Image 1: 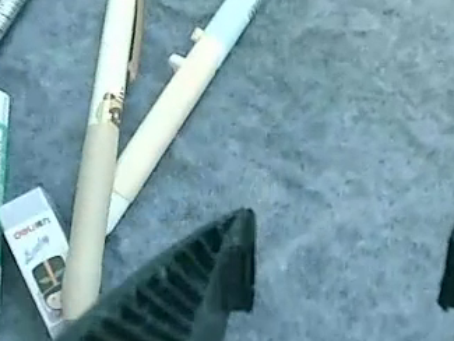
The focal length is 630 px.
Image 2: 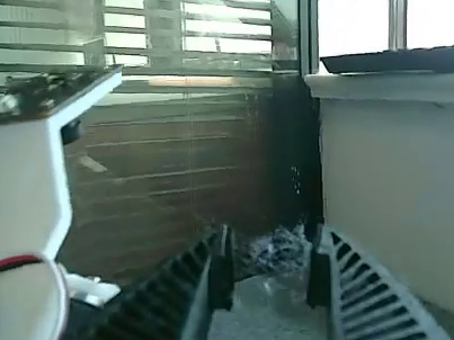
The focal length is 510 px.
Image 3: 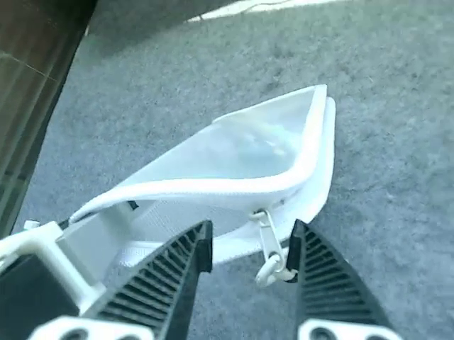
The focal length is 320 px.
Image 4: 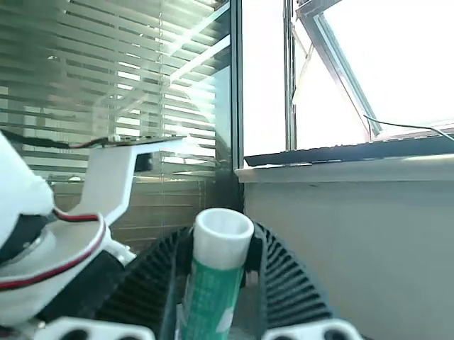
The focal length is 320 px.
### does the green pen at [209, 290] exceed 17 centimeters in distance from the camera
nope

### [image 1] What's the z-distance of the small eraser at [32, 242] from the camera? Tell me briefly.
Roughly 21.0 centimeters.

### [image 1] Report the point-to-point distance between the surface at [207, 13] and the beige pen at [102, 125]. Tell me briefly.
About 6.0 centimeters apart.

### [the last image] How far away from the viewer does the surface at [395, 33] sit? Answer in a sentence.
I'd say 76.9 centimeters.

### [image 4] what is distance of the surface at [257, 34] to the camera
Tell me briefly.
Close to 76.9 centimeters.

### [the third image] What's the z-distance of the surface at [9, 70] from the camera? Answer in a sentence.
It's 53.1 centimeters away.

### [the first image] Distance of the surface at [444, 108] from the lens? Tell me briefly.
Close to 22.1 centimeters.

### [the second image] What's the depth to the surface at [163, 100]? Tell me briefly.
64.1 centimeters from the camera.

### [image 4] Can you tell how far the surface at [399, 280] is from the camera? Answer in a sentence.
Its depth is about 44.3 centimeters.

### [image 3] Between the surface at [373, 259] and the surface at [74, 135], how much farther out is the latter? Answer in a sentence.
The gap is 24.0 centimeters.

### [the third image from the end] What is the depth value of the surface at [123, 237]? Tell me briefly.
Roughly 65.0 centimeters.

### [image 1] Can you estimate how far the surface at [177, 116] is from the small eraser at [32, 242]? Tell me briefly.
About 6.1 centimeters.

